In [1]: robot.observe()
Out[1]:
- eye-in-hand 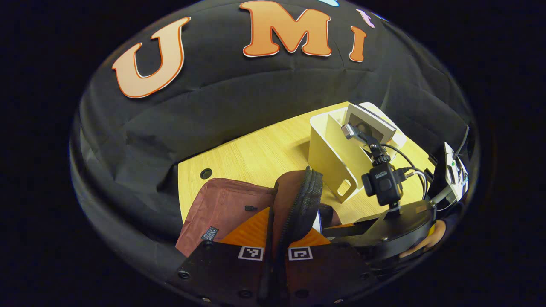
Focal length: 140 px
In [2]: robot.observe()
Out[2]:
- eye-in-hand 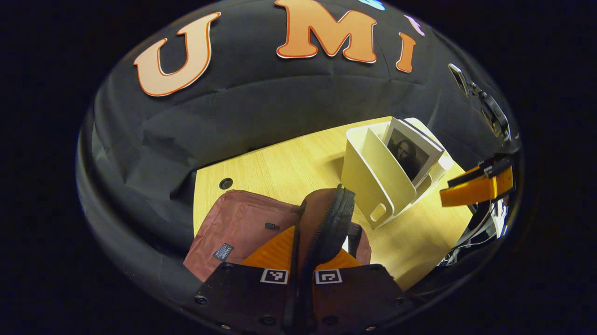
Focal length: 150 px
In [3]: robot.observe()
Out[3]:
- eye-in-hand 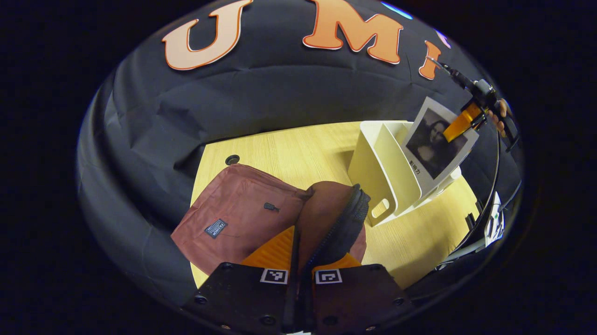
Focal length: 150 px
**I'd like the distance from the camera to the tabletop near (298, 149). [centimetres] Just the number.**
54.6

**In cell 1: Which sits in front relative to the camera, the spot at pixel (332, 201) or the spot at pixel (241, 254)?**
spot at pixel (241, 254)

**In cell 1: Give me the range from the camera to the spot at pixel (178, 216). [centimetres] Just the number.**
46.6

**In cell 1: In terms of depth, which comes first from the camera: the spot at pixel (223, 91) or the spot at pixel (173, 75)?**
spot at pixel (173, 75)

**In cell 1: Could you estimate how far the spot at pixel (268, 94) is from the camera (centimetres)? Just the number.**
48.4

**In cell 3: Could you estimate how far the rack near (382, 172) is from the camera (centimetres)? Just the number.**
27.2

